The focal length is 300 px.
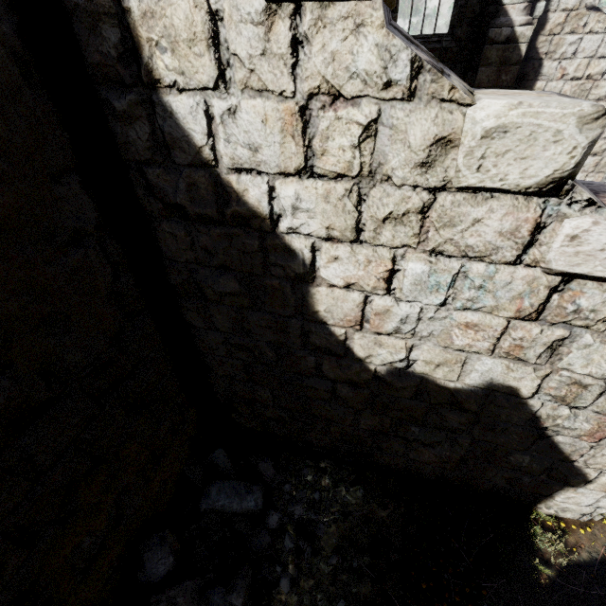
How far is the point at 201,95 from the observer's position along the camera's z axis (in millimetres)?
1965

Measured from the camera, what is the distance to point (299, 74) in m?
1.75

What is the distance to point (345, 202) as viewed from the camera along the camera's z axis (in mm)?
2176

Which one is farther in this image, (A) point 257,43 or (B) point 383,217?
(B) point 383,217

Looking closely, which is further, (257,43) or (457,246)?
(457,246)

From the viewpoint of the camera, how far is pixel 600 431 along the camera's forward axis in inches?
117

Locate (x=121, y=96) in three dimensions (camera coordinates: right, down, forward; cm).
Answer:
(-126, -143, 210)

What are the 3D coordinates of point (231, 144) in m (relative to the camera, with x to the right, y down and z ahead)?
(-0.50, -1.11, 2.12)

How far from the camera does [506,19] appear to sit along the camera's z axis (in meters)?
7.65

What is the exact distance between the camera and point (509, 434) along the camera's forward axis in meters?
3.38

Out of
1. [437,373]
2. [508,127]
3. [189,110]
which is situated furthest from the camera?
[437,373]

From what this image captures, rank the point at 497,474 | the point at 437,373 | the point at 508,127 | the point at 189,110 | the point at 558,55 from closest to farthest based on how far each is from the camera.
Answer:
the point at 508,127, the point at 189,110, the point at 437,373, the point at 497,474, the point at 558,55

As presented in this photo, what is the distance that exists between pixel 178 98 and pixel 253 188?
73 cm

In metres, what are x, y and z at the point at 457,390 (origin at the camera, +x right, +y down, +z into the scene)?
(1.61, 0.91, 3.16)

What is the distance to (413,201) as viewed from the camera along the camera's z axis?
2.05 meters

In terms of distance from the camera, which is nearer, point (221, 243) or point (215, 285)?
point (221, 243)

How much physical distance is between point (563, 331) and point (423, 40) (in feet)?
33.7

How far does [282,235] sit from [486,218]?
1463 mm

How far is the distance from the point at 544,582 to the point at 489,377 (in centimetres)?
300

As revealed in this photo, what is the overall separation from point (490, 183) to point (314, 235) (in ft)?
3.95

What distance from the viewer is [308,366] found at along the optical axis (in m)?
3.58

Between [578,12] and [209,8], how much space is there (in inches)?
438

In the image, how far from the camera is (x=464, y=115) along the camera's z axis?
168cm
